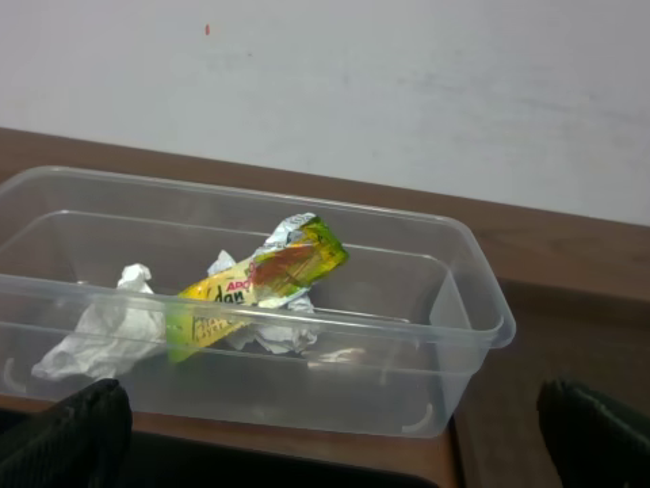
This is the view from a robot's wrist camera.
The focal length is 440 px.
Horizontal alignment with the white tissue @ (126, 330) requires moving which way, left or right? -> From what I can see, left.
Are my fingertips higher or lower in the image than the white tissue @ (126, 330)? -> In the image, the fingertips appear lower than the white tissue @ (126, 330).
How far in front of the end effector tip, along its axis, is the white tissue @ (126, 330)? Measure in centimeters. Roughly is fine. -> 11 centimeters more.
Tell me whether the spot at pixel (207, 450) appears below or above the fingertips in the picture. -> The spot at pixel (207, 450) appears below the fingertips in the picture.
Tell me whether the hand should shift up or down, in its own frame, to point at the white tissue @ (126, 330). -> It's down.
